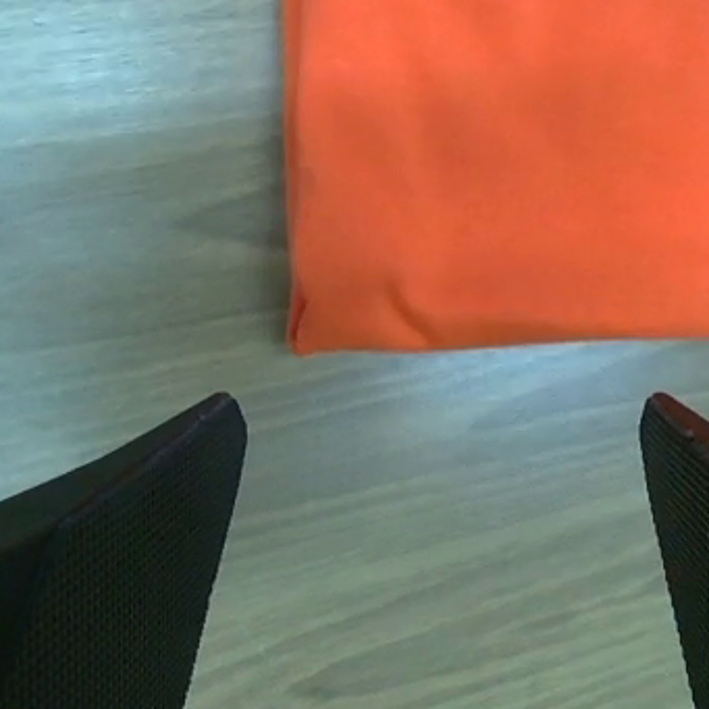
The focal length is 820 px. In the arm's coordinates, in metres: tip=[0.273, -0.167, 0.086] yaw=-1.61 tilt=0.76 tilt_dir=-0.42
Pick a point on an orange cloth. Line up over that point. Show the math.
Orange cloth: at (635, 61)
Going straight down, the gripper lands at: (361, 339)
Offset right in the image ≈ 0.077 m
Offset up in the image ≈ 0.072 m
Image right, in the arm's axes = (cos(yaw), sin(yaw)) = (cos(-1.61), sin(-1.61)) = (-0.039, -0.999)
Image up, in the arm's axes = (-sin(yaw), cos(yaw)) = (0.999, -0.039)
Move = offset right × image right + offset up × image up = 0.077 × (-0.039, -0.999) + 0.072 × (0.999, -0.039) = (0.069, -0.080) m
New position = tip + move = (0.273, -0.167) + (0.069, -0.080) = (0.342, -0.247) m
Distance to move = √(0.069² + (-0.080)²) = 0.106 m
Already lined up (within 0.02 m)? 0.106 ≥ 0.02, so no
